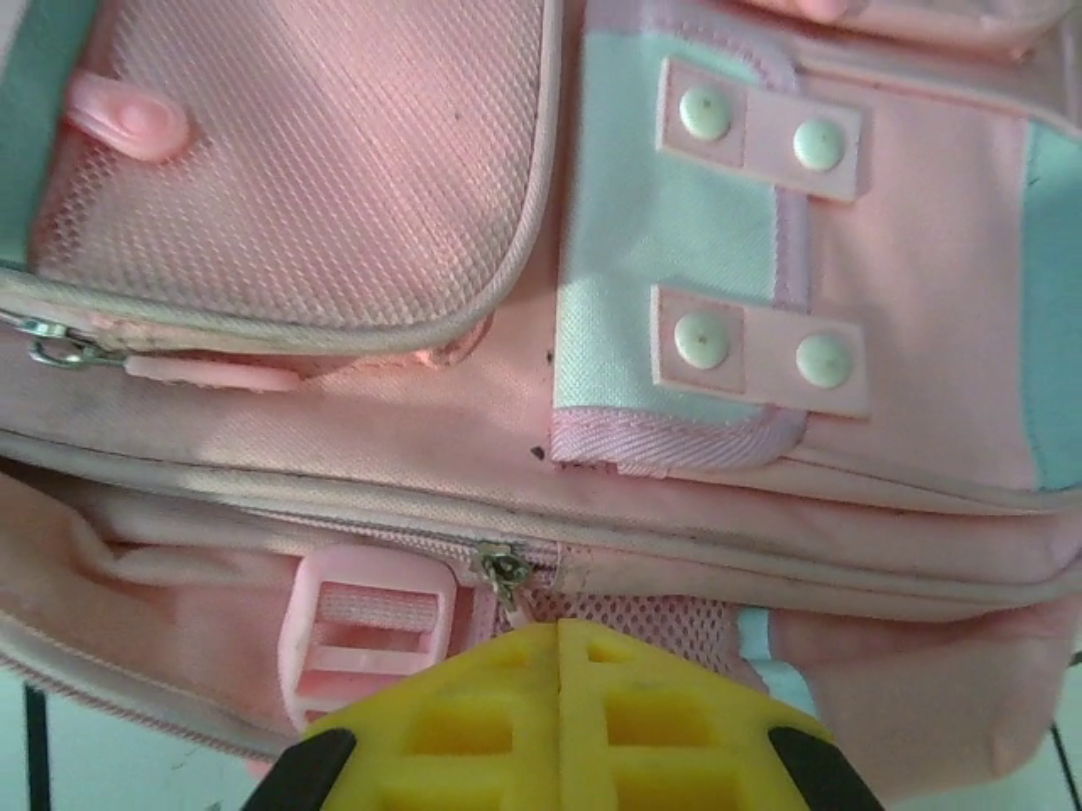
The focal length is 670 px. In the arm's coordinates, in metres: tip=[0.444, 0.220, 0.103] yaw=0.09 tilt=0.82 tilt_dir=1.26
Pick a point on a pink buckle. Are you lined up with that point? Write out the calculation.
Pink buckle: at (369, 612)
Going straight down, the gripper lands at: (458, 641)
Gap right in the image ≈ -0.018 m
Gap up in the image ≈ 0.007 m
Image right, in the arm's axes = (cos(yaw), sin(yaw)) = (cos(0.09), sin(0.09)) = (0.996, 0.090)
Image up, in the arm's axes = (-sin(yaw), cos(yaw)) = (-0.090, 0.996)
Move = gap right × image right + gap up × image up = -0.018 × (0.996, 0.090) + 0.007 × (-0.090, 0.996) = (-0.019, 0.005) m
Target = tip + move = (0.444, 0.220) + (-0.019, 0.005) = (0.425, 0.225) m
Length of the move = √((-0.019)² + 0.005²) = 0.01965 m
Lined up (within 0.02 m)? 0.01965 < 0.02, so yes
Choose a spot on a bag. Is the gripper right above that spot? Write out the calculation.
Bag: at (651, 320)
Going straight down, the gripper lands at: (458, 641)
Gap right in the image ≈ 0.035 m
Gap up in the image ≈ 0.067 m
Image right, in the arm's axes = (cos(yaw), sin(yaw)) = (cos(0.09), sin(0.09)) = (0.996, 0.090)
Image up, in the arm's axes = (-sin(yaw), cos(yaw)) = (-0.090, 0.996)
Move = gap right × image right + gap up × image up = 0.035 × (0.996, 0.090) + 0.067 × (-0.090, 0.996) = (0.029, 0.070) m
Target = tip + move = (0.444, 0.220) + (0.029, 0.070) = (0.473, 0.290) m
Length of the move = √(0.029² + 0.070²) = 0.076 m
Lined up (within 0.02 m)? 0.076 ≥ 0.02, so no
